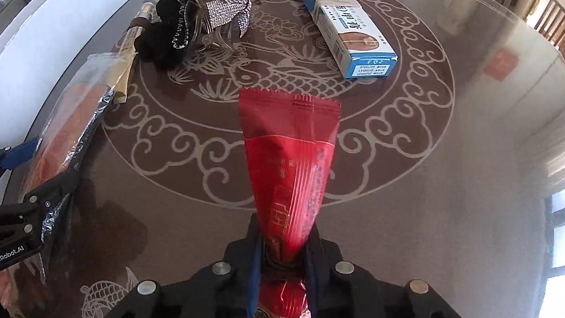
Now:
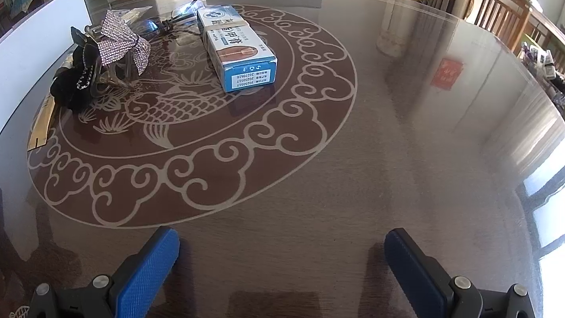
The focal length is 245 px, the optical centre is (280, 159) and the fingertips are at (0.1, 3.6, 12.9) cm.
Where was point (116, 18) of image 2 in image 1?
out of view
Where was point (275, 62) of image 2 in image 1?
[395, 59]
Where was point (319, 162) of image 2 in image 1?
[425, 166]
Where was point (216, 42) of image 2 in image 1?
[335, 23]
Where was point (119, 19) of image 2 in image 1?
out of view
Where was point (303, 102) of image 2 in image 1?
[414, 103]
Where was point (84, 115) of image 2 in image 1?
[175, 74]
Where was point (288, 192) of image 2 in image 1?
[402, 191]
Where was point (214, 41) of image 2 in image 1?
[332, 21]
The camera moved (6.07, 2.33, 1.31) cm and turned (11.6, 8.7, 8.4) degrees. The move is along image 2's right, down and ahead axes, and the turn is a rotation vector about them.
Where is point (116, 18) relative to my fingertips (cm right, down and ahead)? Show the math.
Match in image 1: out of view, so can't triangulate
Estimated depth: about 15.3 cm
Right of the camera: about -14.4 cm
Down from the camera: about -12.4 cm
From the fingertips = (right, down, depth) - fingertips = (-14.4, -12.4, 15.3) - (0.1, 3.6, 12.9) = (-14.5, -16.0, 2.4) cm
If I closed now, would that point be between the fingertips? no
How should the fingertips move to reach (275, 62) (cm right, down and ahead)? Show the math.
Match in image 1: (395, 59)
Lens distortion: too large to triangulate
Estimated depth: about 18.7 cm
Right of the camera: about -0.4 cm
Down from the camera: about -7.8 cm
From the fingertips = (right, down, depth) - fingertips = (-0.4, -7.8, 18.7) - (0.1, 3.6, 12.9) = (-0.5, -11.4, 5.8) cm
If I closed now, would that point be between the fingertips? no
